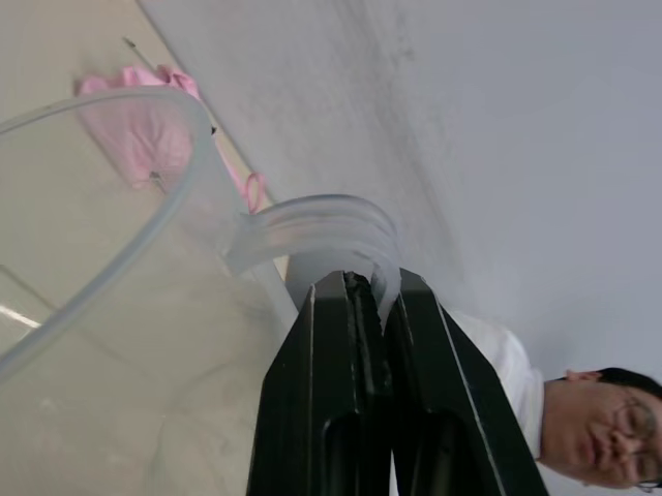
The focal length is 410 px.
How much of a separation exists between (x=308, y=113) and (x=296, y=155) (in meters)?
0.077

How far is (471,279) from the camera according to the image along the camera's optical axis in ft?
2.816

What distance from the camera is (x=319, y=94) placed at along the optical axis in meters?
0.634

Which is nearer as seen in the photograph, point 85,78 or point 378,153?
point 85,78

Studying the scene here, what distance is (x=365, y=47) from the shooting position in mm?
589

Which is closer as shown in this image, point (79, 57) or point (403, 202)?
point (79, 57)

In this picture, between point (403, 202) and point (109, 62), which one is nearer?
point (109, 62)

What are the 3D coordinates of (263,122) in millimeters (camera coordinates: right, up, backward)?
(-107, 202, -662)

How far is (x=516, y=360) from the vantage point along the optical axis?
78.7 cm

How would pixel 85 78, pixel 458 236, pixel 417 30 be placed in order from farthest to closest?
1. pixel 458 236
2. pixel 417 30
3. pixel 85 78

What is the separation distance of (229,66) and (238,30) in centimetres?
5.3

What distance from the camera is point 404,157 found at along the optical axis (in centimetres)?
69.9

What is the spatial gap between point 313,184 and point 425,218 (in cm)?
22.2

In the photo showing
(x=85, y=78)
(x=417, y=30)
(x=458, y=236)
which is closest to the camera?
(x=85, y=78)

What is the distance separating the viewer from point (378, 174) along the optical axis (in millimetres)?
719

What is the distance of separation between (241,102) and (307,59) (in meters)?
0.125

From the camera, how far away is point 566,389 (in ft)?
2.585

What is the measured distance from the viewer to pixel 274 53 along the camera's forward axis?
59.7 cm

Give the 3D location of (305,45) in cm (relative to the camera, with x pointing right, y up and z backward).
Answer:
(-3.4, 29.2, -59.0)

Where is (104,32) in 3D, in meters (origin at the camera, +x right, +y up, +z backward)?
(-0.257, 0.246, -0.462)

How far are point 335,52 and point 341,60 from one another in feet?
0.049

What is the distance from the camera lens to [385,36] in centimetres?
57.7

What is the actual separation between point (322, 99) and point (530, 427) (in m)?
0.708
